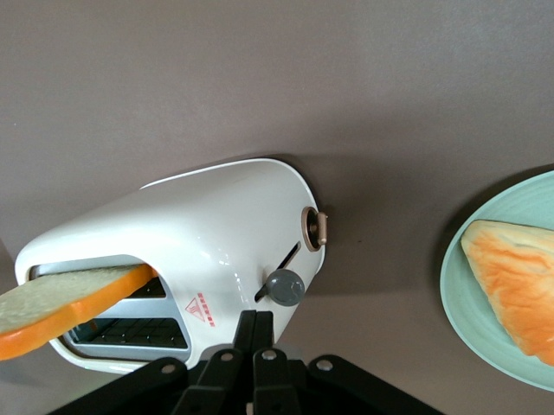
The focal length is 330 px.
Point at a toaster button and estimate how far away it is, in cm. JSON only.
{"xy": [285, 286], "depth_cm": 19.8}
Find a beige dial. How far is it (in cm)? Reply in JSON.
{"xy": [316, 226], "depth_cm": 28.6}
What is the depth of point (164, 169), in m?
0.380
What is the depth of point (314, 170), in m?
0.314
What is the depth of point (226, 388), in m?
0.091
